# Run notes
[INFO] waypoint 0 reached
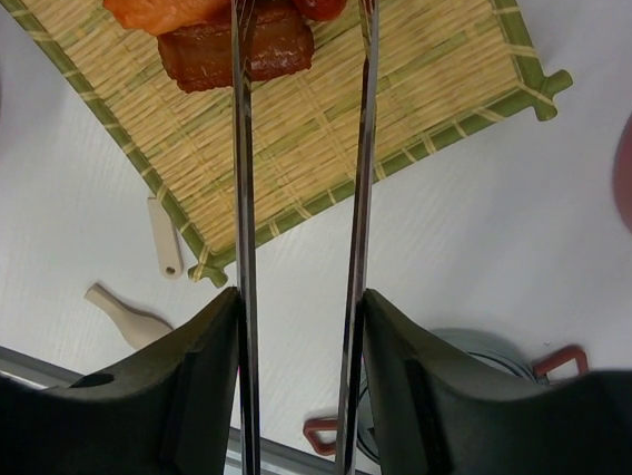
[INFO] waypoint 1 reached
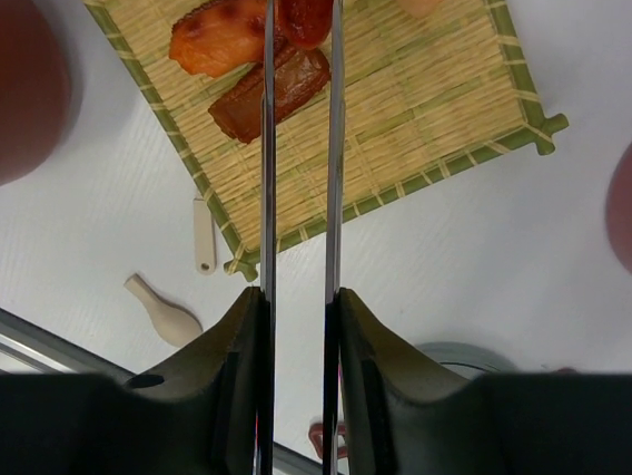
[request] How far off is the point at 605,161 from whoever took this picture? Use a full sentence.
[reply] The point at 605,161 sits 274 mm from the camera.
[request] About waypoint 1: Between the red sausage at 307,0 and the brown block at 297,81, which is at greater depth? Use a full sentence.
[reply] Of the red sausage at 307,0 and the brown block at 297,81, the one with the larger depth is the brown block.
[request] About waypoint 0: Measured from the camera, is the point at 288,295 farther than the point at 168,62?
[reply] Yes
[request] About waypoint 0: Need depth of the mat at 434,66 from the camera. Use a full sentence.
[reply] The mat at 434,66 has a depth from the camera of 219 mm.
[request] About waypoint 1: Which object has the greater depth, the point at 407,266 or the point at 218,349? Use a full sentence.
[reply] Looking at the point at 407,266 and the point at 218,349, the one further back is the point at 407,266.
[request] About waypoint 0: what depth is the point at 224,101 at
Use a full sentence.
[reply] The range from the camera to the point at 224,101 is 234 mm.
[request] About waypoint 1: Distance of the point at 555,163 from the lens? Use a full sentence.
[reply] As far as I can tell, the point at 555,163 is 277 mm from the camera.
